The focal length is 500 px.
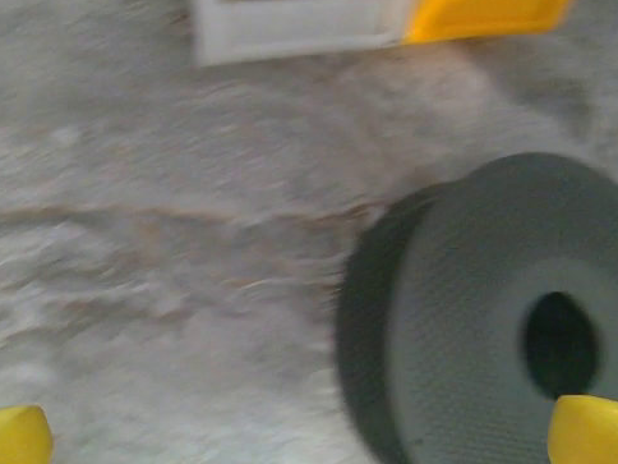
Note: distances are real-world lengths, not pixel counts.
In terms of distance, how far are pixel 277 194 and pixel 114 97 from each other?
101 millimetres

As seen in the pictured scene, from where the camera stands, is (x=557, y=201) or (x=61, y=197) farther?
(x=557, y=201)

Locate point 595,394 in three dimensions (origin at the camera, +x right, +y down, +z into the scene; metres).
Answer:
(0.147, 0.083, 0.259)

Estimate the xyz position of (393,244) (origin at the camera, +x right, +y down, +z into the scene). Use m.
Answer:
(0.045, 0.007, 0.269)

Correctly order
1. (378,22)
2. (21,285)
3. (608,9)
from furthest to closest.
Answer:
(608,9), (378,22), (21,285)

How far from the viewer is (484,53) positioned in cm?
35.3

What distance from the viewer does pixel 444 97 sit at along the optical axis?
0.335 metres

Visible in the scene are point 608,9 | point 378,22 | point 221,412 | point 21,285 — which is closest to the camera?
point 21,285

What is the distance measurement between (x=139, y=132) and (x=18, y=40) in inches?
2.91

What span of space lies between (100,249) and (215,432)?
10.9 cm

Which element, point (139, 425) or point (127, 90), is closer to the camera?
point (139, 425)

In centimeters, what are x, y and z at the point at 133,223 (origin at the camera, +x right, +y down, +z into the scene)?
(-9.0, -0.5, 25.3)

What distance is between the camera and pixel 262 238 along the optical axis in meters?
0.276

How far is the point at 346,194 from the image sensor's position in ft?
0.979

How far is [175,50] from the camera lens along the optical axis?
0.274m

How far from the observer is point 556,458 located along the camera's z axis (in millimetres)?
94

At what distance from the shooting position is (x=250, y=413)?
0.260m

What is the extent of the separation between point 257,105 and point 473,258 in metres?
0.145

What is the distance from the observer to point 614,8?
408 millimetres

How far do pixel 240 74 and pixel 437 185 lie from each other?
139 mm

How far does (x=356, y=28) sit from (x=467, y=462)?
224 millimetres

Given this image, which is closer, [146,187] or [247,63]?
[146,187]

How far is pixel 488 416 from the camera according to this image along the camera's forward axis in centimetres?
23.2
